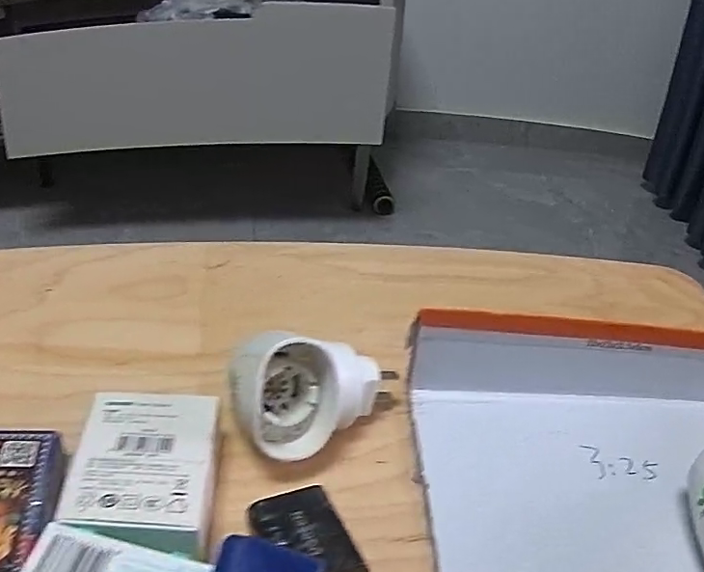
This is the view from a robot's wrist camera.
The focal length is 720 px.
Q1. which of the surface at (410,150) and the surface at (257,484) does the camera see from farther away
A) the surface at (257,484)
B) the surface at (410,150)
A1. B

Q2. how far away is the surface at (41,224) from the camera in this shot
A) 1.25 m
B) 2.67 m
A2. A

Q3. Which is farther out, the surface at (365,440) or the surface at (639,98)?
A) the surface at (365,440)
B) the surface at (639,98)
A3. B

